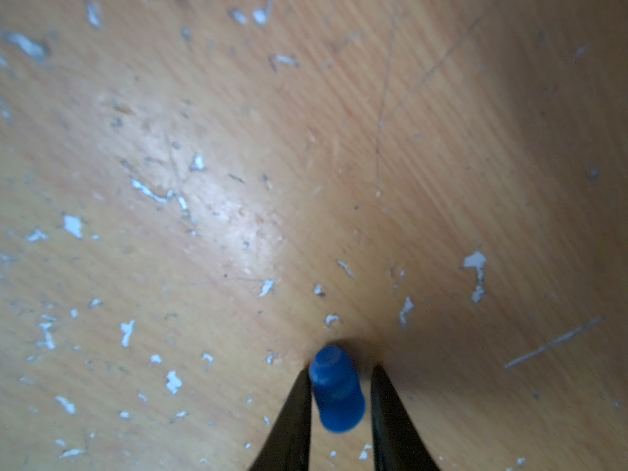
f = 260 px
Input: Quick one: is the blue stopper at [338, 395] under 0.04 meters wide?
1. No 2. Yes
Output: 2. Yes
